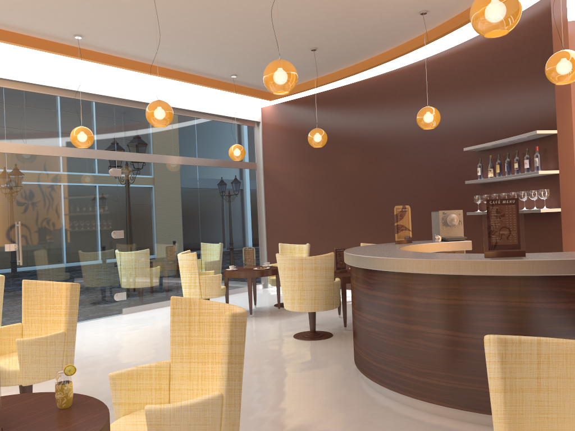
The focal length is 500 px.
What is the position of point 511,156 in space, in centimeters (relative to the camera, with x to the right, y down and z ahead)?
(282, -74, 626)

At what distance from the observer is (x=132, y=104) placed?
830 cm

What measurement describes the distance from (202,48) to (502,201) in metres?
5.40

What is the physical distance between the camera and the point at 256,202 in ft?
34.1

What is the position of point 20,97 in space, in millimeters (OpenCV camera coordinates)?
(-3747, -1659, 6989)

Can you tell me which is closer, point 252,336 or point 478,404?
point 478,404

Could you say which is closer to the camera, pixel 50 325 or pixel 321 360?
pixel 50 325

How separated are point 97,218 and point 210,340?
5.76 meters

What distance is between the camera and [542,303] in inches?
122

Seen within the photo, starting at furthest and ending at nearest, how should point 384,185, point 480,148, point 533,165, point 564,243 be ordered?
point 384,185 > point 480,148 > point 533,165 > point 564,243

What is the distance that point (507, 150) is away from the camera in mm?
6316

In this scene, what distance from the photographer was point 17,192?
690cm

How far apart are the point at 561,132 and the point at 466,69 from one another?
1897mm

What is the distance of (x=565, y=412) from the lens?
1.55 m

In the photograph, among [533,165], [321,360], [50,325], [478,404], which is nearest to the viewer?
[478,404]

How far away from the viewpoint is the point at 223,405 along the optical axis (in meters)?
2.16

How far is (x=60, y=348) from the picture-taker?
3.59m

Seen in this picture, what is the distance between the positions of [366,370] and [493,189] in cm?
362

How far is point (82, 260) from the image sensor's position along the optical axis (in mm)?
7558

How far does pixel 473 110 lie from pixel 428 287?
4219 millimetres

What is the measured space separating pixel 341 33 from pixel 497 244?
4649 millimetres

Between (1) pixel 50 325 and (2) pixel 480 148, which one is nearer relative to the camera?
(1) pixel 50 325

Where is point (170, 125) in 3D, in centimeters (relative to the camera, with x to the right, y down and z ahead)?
(-208, -160, 885)
